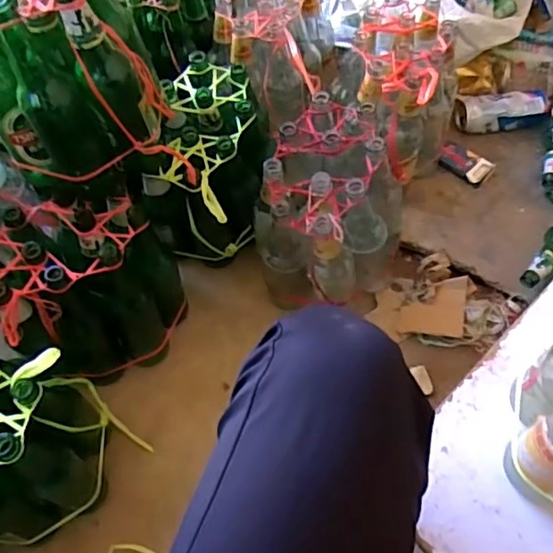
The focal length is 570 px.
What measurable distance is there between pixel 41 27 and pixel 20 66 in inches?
2.44

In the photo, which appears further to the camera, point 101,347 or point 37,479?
point 101,347

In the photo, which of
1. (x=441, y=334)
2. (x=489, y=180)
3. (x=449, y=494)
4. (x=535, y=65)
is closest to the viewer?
(x=449, y=494)

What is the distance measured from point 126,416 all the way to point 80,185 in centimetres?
35.9

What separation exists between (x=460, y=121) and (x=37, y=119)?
766 mm

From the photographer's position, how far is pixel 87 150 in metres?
0.700

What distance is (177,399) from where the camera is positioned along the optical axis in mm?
884

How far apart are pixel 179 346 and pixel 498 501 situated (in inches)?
20.46

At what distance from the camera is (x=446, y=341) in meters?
0.914

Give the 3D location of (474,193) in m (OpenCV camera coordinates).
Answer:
(0.359, -0.149, 1.039)

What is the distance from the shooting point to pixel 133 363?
870mm

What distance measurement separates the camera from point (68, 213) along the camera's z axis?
0.758 m

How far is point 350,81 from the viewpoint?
3.158ft

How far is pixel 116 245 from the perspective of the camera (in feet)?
2.354

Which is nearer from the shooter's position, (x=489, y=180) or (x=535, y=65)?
(x=489, y=180)

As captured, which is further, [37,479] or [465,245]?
[465,245]

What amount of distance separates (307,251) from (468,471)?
368 mm

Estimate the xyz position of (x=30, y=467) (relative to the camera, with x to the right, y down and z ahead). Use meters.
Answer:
(-0.272, 0.212, 0.636)

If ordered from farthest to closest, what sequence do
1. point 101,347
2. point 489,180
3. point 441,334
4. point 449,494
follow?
point 489,180 > point 441,334 > point 101,347 > point 449,494

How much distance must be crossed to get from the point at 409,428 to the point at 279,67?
0.721m

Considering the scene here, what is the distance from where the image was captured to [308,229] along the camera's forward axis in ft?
2.451

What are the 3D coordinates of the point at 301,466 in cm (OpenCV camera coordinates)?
(1.6, 12.0, 36.5)

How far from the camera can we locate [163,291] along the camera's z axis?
84.8 cm
